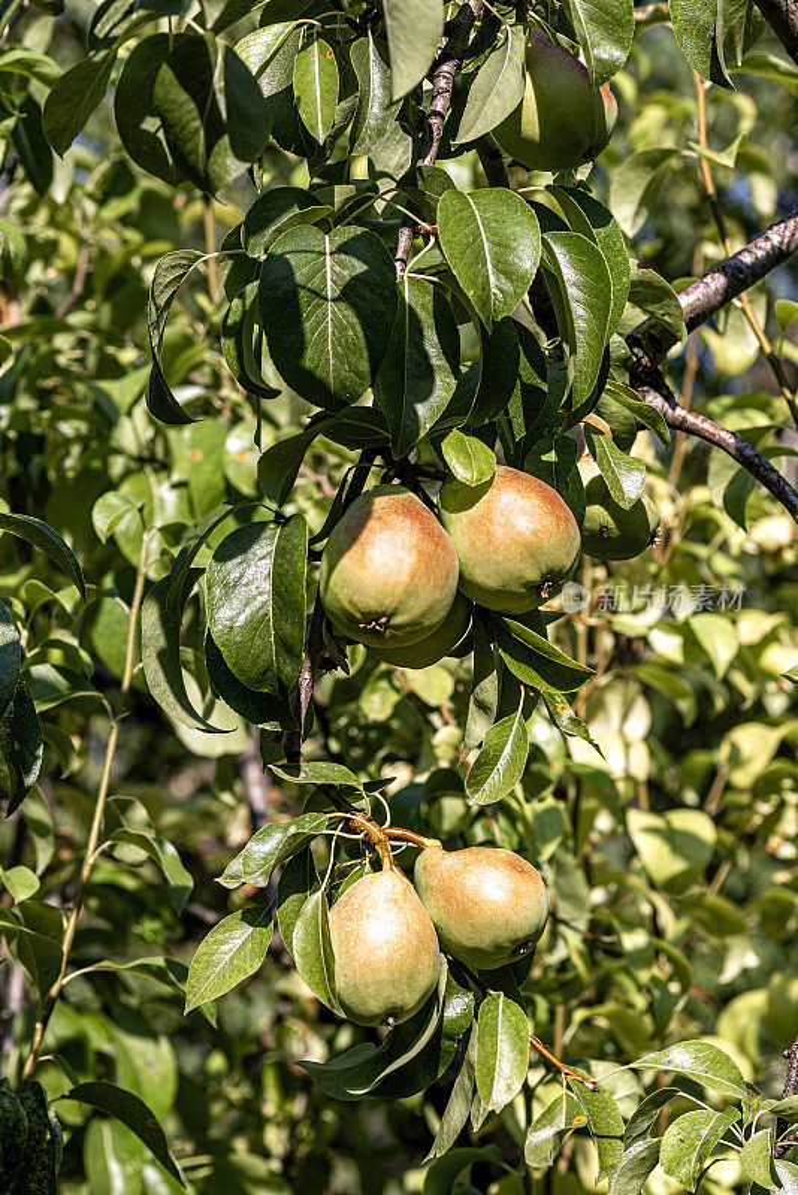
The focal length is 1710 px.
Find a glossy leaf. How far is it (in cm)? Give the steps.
Position in the image: (328, 311)
Endpoints: (326, 233), (328, 405)
Size in the image = sqrt((328 - 326)**2 + (405 - 233)**2) = 172 px
Actual size ~ 7.4 cm
Depth = focal length * actual size / size in the image = 1710 * 7.4 / 172 = 73.6 cm
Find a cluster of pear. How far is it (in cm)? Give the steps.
Position in the image: (443, 560)
Endpoints: (323, 602), (574, 519)
Size in the image = sqrt((574 - 323)**2 + (602 - 519)**2) = 264 px
Actual size ~ 11.6 cm
Depth = focal length * actual size / size in the image = 1710 * 11.6 / 264 = 75.1 cm
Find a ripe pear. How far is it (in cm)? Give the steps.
Position in the image: (389, 569)
Endpoints: (386, 646), (390, 486)
Size in the image = sqrt((390 - 386)**2 + (646 - 486)**2) = 160 px
Actual size ~ 6.9 cm
Depth = focal length * actual size / size in the image = 1710 * 6.9 / 160 = 73.7 cm
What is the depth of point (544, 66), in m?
0.80
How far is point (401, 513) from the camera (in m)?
0.75
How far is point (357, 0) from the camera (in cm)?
85.8
